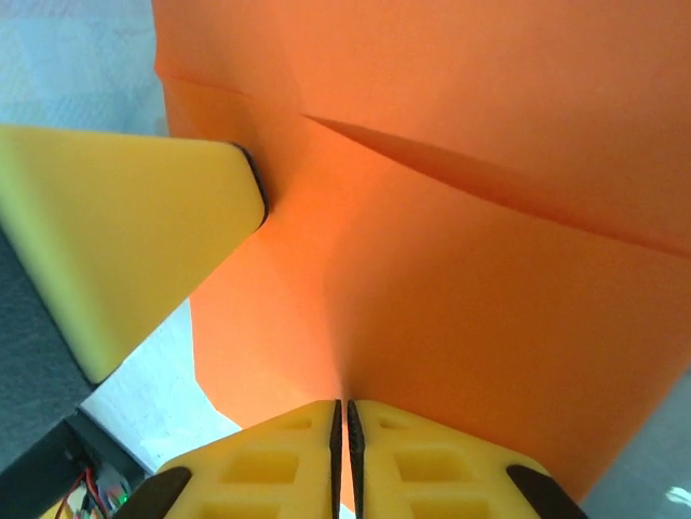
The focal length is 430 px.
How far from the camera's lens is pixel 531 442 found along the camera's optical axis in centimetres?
6.6

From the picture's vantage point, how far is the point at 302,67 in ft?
0.212

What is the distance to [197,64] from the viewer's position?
0.079 meters

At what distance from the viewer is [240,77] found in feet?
0.241

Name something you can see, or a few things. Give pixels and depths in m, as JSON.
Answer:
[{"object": "paper", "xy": [485, 303], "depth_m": 0.062}]

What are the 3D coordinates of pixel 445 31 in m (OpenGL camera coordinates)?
(0.013, 0.027, -0.050)

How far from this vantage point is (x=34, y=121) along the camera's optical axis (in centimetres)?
13.9

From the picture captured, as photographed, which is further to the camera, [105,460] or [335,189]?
[105,460]

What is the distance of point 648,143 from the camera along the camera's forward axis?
0.140 ft

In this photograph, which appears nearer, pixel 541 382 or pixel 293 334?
pixel 541 382

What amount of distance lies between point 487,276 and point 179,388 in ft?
0.431

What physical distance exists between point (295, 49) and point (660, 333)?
0.203 ft

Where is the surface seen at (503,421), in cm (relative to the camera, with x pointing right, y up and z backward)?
(2.6, -2.6, -6.8)

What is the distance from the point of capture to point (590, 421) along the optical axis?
0.193 ft

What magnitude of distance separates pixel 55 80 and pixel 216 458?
114 mm

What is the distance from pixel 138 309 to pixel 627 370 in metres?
0.065

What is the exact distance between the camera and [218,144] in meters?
0.071

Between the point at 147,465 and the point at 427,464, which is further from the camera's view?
the point at 147,465
